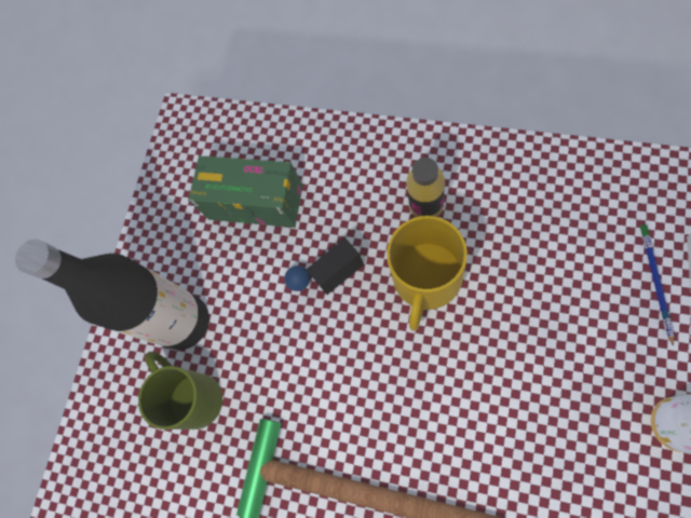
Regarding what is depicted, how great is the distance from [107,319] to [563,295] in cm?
51.7

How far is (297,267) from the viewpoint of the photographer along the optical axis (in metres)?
0.73

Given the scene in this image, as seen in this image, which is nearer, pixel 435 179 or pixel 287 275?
pixel 435 179

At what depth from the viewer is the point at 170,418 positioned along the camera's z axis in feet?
2.32

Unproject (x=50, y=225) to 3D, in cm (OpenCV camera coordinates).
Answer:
(-88.9, -10.2, 173.3)

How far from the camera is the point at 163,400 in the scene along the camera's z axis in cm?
70.9

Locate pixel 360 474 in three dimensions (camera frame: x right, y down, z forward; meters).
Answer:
(0.017, 0.253, 0.677)

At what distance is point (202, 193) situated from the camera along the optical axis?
0.73 m

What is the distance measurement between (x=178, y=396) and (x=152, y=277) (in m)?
0.19

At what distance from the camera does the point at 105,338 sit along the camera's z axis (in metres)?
0.77

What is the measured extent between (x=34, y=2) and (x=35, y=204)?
772 millimetres

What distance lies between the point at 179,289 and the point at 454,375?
0.34 metres

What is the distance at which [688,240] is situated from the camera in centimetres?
69.3

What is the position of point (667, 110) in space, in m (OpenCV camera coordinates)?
(0.867, -0.400, 1.550)

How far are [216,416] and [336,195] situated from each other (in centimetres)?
32.5

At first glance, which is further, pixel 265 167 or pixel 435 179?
pixel 265 167

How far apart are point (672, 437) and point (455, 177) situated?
0.39 m

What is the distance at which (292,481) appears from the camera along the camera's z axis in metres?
0.66

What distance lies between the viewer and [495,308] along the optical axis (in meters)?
0.71

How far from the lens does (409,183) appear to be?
684 millimetres
